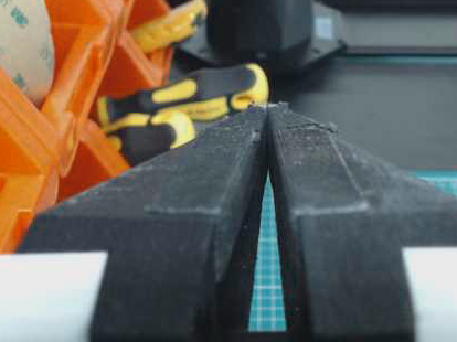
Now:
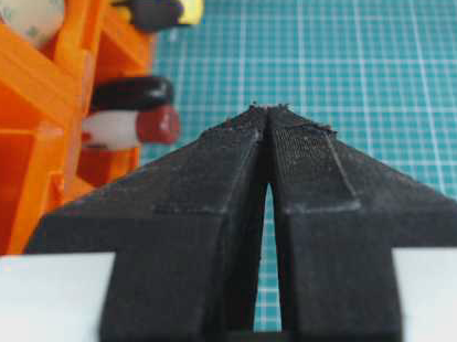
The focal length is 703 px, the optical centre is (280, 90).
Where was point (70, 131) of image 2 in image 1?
[45, 177]
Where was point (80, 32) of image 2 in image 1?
[66, 99]
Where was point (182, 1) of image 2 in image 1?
[175, 127]
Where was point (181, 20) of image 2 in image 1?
[172, 147]
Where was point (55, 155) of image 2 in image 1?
[26, 196]
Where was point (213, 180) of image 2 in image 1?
on the gripper
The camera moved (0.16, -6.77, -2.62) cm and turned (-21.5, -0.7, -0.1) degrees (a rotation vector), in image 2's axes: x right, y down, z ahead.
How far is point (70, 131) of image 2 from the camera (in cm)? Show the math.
In image 1: (45, 177)
Lens distortion: small
Without the rotation = (45, 177) rotated by (21.5, 0.7, 0.1) degrees = (49, -91)
Shift in y = -91 - 131 = -222 px
Pixels from centre = -91 - 90 = -181 px
Depth = (focal length * move down - pixels from centre * move ahead) / shift = (703 * (-6.77) - (-181) * (-2.62)) / (-222) = (-4759.31 - 474.22) / (-222) = -5233.53 / (-222) = 23.6 cm
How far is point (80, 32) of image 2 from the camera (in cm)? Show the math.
In image 1: (66, 99)
Lens distortion: small
Without the rotation = (66, 99) rotated by (21.5, 0.7, 0.1) degrees = (61, -176)
Shift in y = -176 - 32 = -208 px
Pixels from centre = -176 - 90 = -266 px
Depth = (focal length * move down - pixels from centre * move ahead) / shift = (703 * (-6.77) - (-266) * (-2.62)) / (-208) = (-4759.31 - 696.92) / (-208) = -5456.23 / (-208) = 26.2 cm
